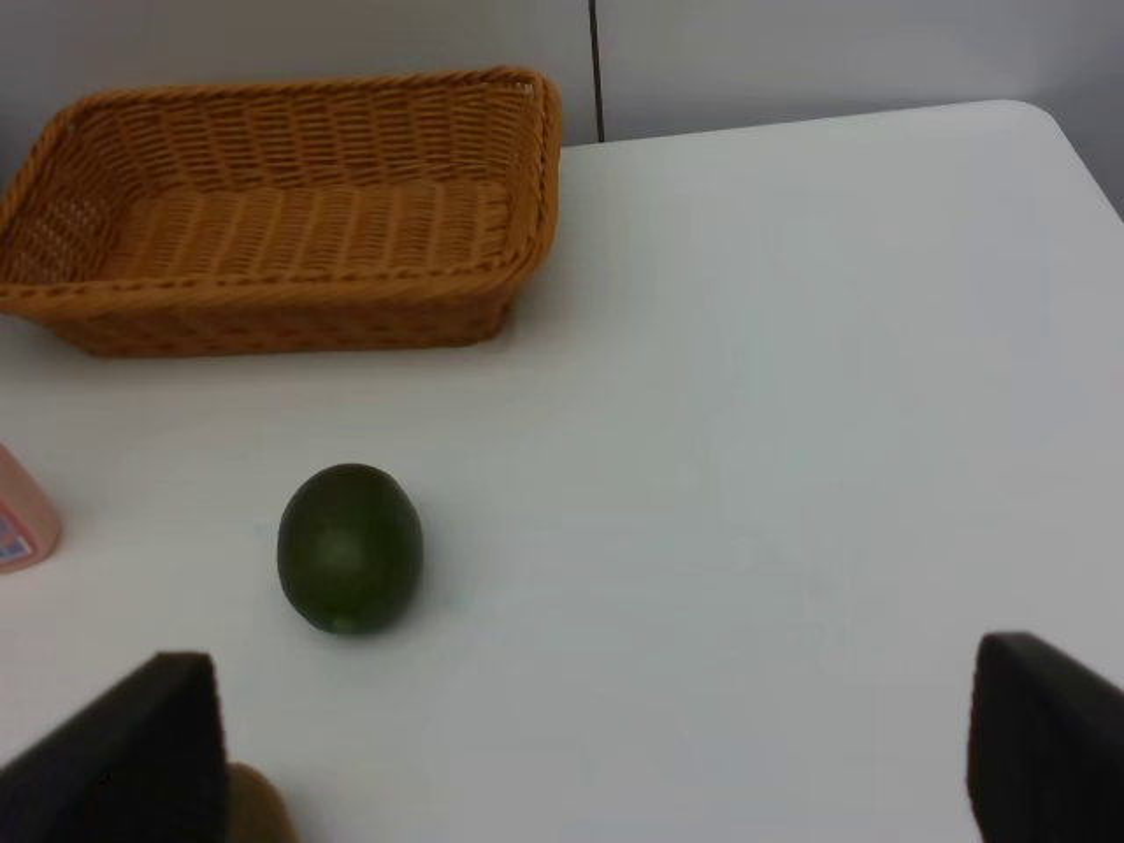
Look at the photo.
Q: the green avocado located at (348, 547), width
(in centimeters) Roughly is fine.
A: About 6 cm.
